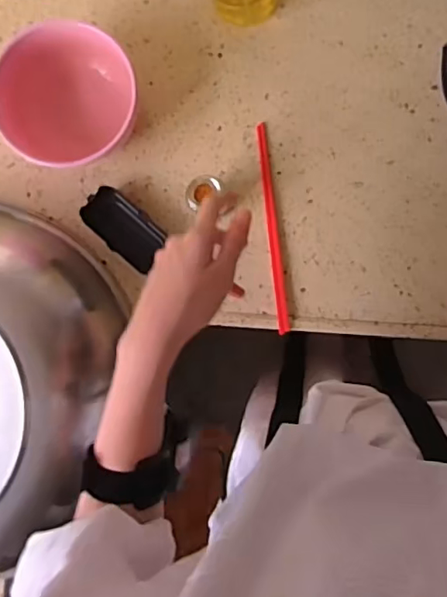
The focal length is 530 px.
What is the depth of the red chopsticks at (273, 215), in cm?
61.4
